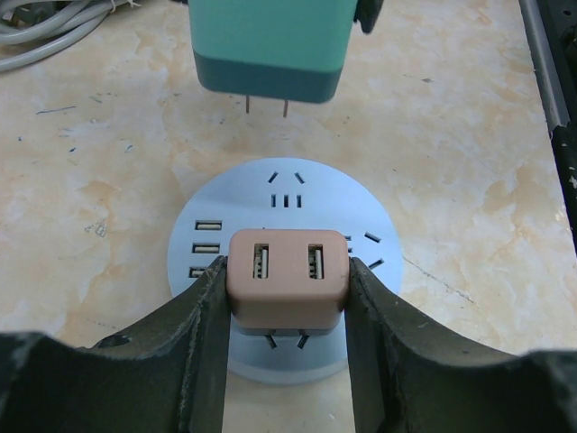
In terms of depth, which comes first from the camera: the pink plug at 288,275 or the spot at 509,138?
It's the pink plug at 288,275.
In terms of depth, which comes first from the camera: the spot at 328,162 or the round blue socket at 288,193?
It's the round blue socket at 288,193.
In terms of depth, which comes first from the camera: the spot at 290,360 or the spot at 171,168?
It's the spot at 290,360.
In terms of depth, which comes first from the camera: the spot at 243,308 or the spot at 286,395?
It's the spot at 243,308.
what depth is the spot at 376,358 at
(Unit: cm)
It's 9.2 cm away.
